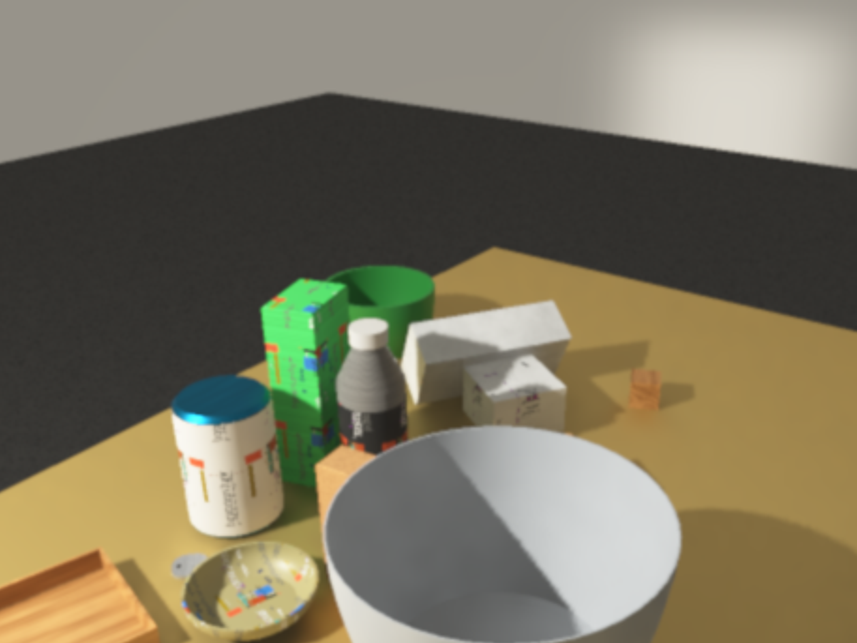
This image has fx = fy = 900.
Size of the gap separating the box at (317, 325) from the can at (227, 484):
1.6 cm
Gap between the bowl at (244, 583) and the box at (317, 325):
10.4 cm
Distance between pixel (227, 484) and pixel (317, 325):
13.9 cm
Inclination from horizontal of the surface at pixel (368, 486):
85°
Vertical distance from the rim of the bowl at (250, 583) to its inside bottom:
1.9 cm
